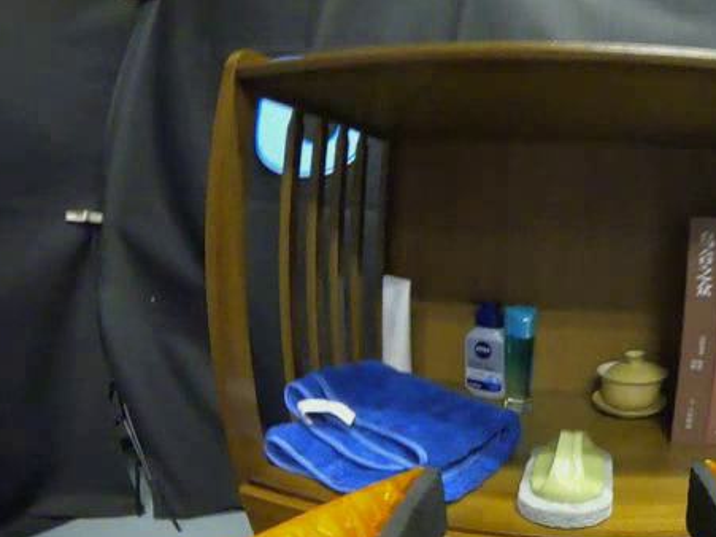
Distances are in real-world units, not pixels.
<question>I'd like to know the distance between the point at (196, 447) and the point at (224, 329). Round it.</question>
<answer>117 centimeters.</answer>
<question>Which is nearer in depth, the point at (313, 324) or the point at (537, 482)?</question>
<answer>The point at (537, 482).</answer>
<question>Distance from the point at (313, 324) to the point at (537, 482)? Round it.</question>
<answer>28 centimeters.</answer>
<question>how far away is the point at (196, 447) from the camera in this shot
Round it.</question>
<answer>137 centimeters.</answer>
